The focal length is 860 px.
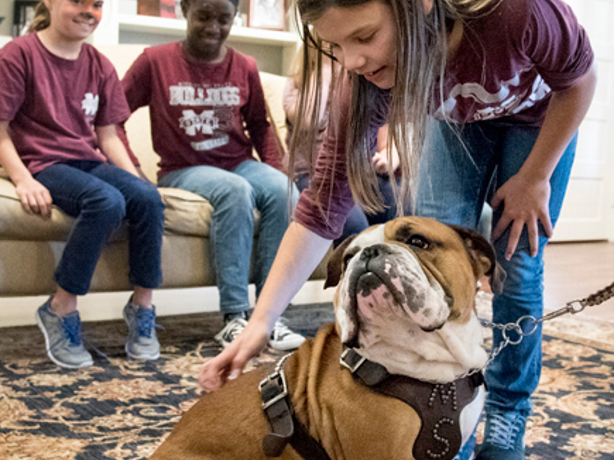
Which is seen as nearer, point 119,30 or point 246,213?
point 246,213

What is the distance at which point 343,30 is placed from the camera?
1263 millimetres

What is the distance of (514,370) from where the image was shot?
1.73 m

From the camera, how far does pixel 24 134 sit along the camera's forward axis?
2881mm

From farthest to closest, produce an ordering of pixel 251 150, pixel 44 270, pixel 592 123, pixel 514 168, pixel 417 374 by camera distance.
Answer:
pixel 592 123 > pixel 251 150 > pixel 44 270 > pixel 514 168 > pixel 417 374

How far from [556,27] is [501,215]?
1.33 ft

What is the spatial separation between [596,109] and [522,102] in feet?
17.3

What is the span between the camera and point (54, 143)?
2891 mm

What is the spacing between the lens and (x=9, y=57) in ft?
9.29

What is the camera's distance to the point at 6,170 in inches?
110

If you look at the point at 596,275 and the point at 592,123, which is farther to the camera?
the point at 592,123

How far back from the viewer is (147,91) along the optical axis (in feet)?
10.8

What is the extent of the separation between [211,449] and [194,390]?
115 centimetres

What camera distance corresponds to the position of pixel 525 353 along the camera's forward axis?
5.65 ft

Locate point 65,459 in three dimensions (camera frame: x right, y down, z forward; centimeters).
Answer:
(-49, 48, 185)

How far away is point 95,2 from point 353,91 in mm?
1723

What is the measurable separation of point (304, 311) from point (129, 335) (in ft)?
2.95

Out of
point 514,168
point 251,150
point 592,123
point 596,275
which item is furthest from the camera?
point 592,123

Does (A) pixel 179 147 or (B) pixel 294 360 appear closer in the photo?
(B) pixel 294 360

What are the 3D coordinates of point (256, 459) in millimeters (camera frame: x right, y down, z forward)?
(-72, 333, 1257)

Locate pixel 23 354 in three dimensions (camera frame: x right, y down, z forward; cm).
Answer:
(-86, 38, 275)

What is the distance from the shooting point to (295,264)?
145 centimetres

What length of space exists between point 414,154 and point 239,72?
82.0 inches
